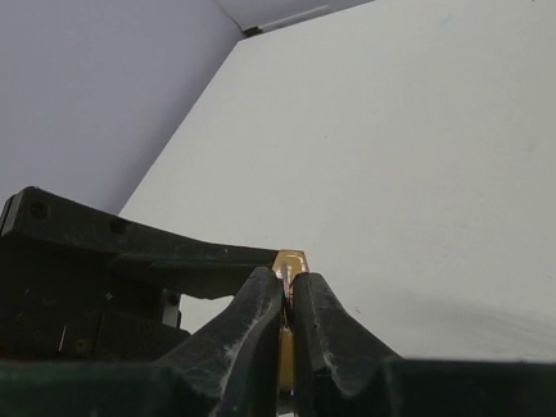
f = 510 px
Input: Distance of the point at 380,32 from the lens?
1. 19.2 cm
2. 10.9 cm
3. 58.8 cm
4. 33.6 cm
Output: 3.
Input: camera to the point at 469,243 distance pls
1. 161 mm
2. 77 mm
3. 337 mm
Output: 3.
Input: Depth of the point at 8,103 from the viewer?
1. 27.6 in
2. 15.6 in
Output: 1.
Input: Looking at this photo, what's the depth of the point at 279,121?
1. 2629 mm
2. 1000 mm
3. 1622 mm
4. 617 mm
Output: 4.
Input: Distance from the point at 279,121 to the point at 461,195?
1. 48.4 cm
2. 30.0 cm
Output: 2.
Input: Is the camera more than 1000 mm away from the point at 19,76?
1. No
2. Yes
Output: 1.
